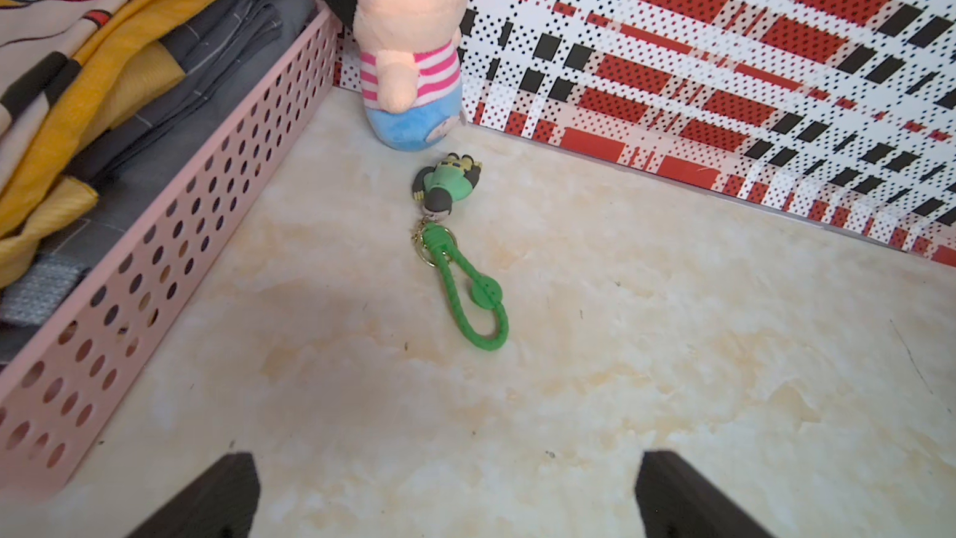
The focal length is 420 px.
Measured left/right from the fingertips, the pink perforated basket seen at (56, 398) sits 14.3 cm to the left.
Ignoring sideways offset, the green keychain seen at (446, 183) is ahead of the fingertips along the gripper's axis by 23.0 cm.
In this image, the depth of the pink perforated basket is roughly 15.1 cm.
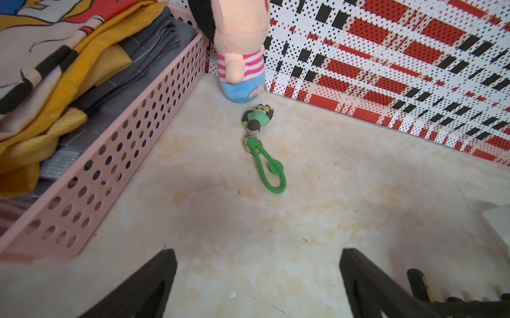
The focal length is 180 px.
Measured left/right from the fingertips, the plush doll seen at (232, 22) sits 2.9 cm to the left.
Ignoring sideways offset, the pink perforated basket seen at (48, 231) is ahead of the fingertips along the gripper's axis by 2.5 cm.
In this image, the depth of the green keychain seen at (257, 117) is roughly 28.7 cm.
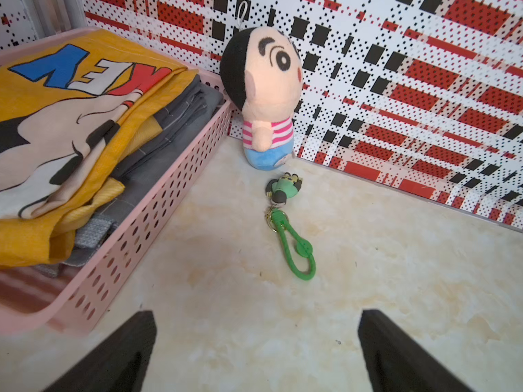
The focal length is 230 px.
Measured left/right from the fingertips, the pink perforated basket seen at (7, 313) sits 13.5 cm to the left.
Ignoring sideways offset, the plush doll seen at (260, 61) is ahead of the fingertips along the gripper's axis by 22.5 cm.
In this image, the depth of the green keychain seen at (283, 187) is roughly 32.7 cm.
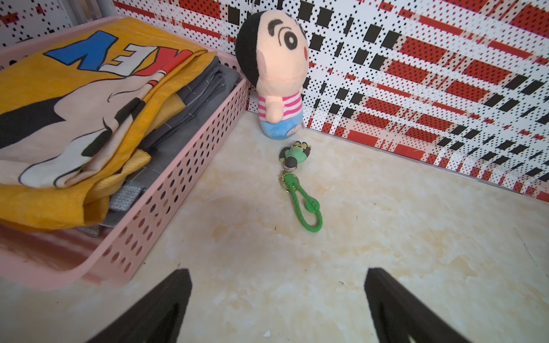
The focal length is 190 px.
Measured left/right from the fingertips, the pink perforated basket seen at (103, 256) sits 12.5 cm to the left.
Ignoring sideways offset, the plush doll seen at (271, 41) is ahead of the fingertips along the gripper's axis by 21.7 cm.
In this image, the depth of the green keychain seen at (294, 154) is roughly 31.8 cm.
